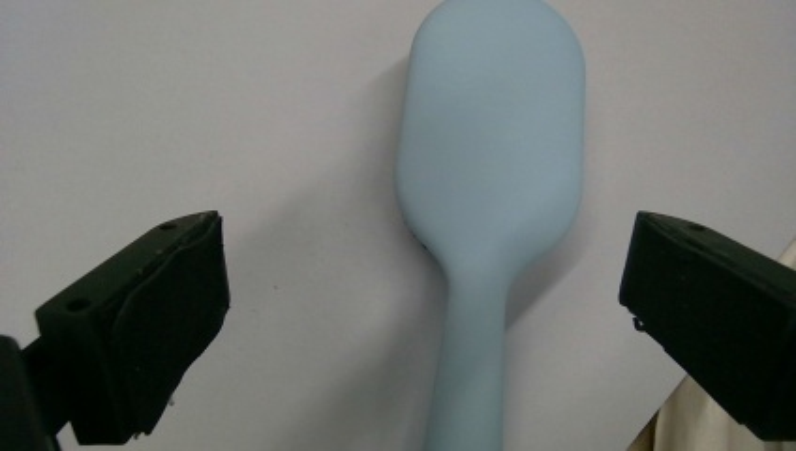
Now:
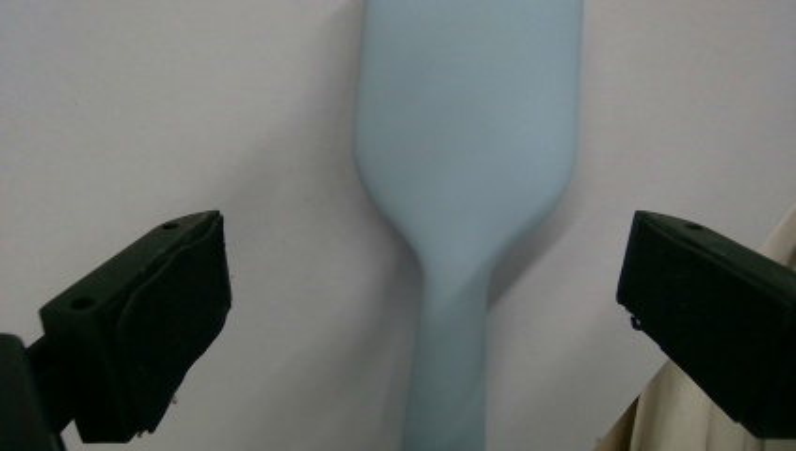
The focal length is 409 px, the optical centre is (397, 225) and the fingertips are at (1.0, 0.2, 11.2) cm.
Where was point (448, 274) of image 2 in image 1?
[471, 280]
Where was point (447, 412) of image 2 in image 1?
[469, 411]
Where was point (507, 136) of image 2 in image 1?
[524, 166]
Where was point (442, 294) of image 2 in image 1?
[465, 297]
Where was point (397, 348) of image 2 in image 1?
[421, 360]
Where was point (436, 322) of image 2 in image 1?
[459, 323]
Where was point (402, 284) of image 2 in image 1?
[430, 305]
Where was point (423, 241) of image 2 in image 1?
[451, 253]
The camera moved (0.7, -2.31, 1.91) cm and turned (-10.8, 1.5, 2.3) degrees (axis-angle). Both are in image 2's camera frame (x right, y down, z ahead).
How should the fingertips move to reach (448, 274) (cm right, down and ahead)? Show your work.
Match in image 1: (471, 280)
Lens distortion: small
With the camera's turn undone = (471, 280) rotated by (10.8, -1.5, -2.3) degrees = (460, 200)
Parallax in y = 200 − 274 = -74 px
Pixels from centre = 200 − 225 = -25 px
Depth = (focal length × move down − pixels from centre × move ahead) / parallax = (409 × (-2.31) − (-25) × 1.91) / (-74) = (-944.79 − (-47.75)) / (-74) = -897.04 / (-74) = 12.1 cm
Right of the camera = (x − centre x) × depth / focal length = (448 − 397) × 12.1 / 409 = 1.5 cm
Down from the camera = (y − centre y) × depth / focal length = (274 − 225) × 12.1 / 409 = 1.4 cm
From the fingertips = (right, down, depth) − fingertips = (1.5, 1.4, 12.1) − (1.0, 0.2, 11.2) = (0.5, 1.2, 0.9) cm
Would the fingertips close on that exact spot? maybe
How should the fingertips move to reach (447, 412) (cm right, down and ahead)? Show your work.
Match in image 1: (469, 411)
Lens distortion: small
With the camera's turn undone = (469, 411) rotated by (10.8, -1.5, -2.3) degrees = (459, 321)
Parallax in y = 321 − 412 = -91 px
Pixels from centre = 321 − 225 = 96 px
Depth = (focal length × move down − pixels from centre × move ahead) / parallax = (409 × (-2.31) − 96 × 1.91) / (-91) = (-944.79 − 183.36) / (-91) = -1128.15 / (-91) = 12.4 cm
Right of the camera = (x − centre x) × depth / focal length = (447 − 397) × 12.4 / 409 = 1.5 cm
Down from the camera = (y − centre y) × depth / focal length = (412 − 225) × 12.4 / 409 = 5.7 cm
From the fingertips = (right, down, depth) − fingertips = (1.5, 5.7, 12.4) − (1.0, 0.2, 11.2) = (0.5, 5.5, 1.2) cm
Would the fingertips close on that exact spot? no
